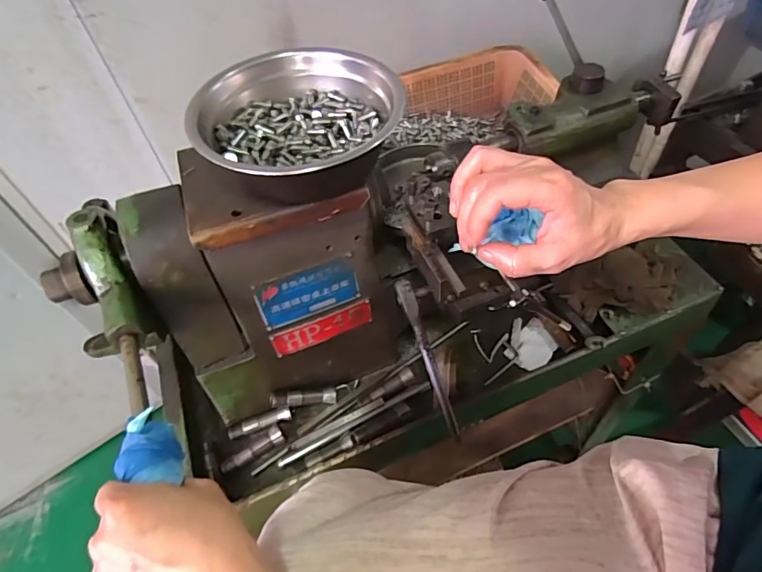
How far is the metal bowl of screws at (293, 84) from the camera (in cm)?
40.4
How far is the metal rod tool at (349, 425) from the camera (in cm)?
57.0
